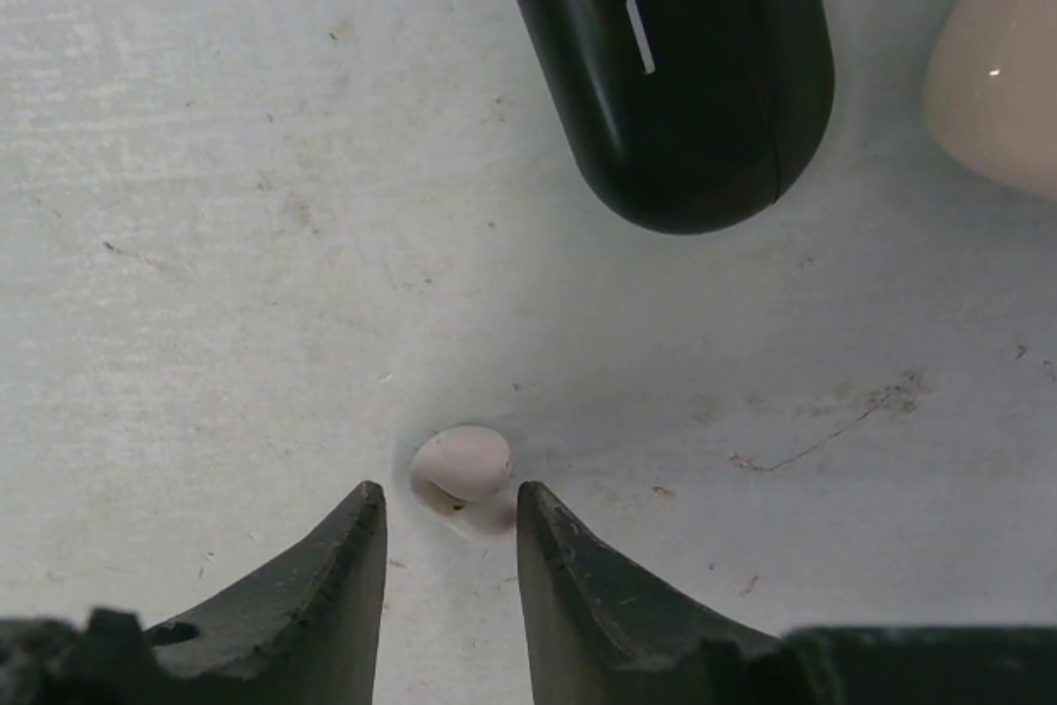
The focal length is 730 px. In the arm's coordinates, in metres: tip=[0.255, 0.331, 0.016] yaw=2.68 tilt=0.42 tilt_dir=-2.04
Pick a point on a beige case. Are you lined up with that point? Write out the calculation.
Beige case: at (1039, 63)
Spot straight below the gripper: (447, 476)
Gap right in the image ≈ 0.086 m
Gap up in the image ≈ 0.079 m
Image right, in the arm's axes = (cos(yaw), sin(yaw)) = (cos(2.68), sin(2.68)) = (-0.895, 0.445)
Image up, in the arm's axes = (-sin(yaw), cos(yaw)) = (-0.445, -0.895)
Move = gap right × image right + gap up × image up = 0.086 × (-0.895, 0.445) + 0.079 × (-0.445, -0.895) = (-0.112, -0.032) m
New position = tip + move = (0.255, 0.331) + (-0.112, -0.032) = (0.143, 0.299) m
Length of the move = √((-0.112)² + (-0.032)²) = 0.116 m
Lined up (within 0.02 m)? 0.116 ≥ 0.02, so no
